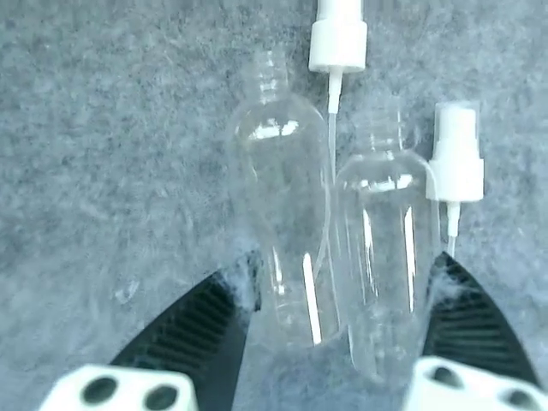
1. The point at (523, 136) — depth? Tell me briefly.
Close to 0.181 m.
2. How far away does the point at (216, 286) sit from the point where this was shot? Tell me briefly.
0.111 m or so.
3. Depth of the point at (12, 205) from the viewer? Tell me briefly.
It's about 0.170 m away.
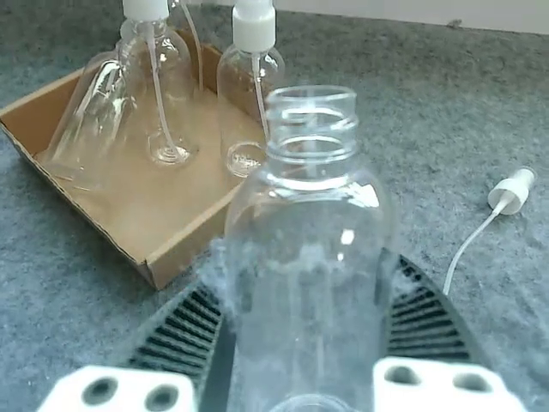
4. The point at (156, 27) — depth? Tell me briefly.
Close to 0.210 m.
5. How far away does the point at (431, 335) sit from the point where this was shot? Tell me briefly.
0.089 m or so.
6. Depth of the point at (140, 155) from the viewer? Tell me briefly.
It's about 0.287 m away.
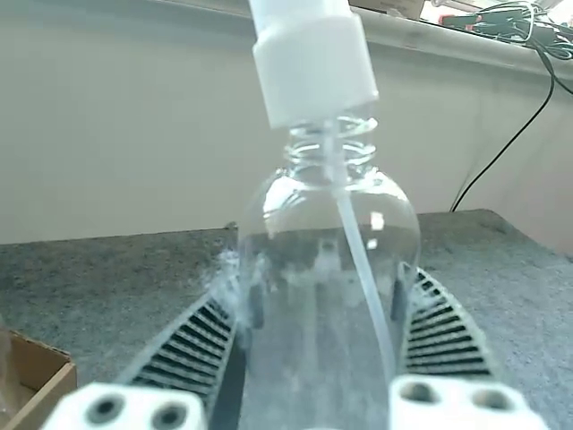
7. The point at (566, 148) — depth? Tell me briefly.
Close to 0.802 m.
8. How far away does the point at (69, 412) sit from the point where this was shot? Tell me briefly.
0.073 m or so.
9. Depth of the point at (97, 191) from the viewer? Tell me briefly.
It's about 0.415 m away.
